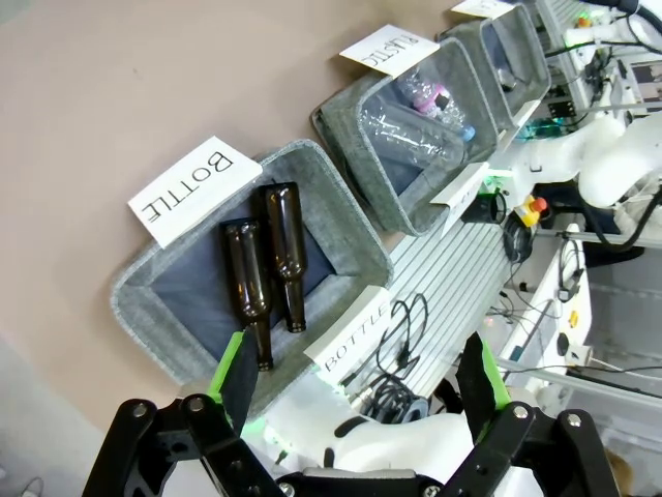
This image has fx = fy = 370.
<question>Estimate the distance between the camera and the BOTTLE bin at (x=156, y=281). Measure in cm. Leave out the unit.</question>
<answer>39.0</answer>
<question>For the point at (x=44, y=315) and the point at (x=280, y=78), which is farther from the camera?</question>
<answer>point at (x=280, y=78)</answer>
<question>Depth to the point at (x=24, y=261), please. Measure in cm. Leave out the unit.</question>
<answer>30.6</answer>
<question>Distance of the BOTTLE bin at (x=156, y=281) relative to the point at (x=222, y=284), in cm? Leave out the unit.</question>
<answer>8.3</answer>
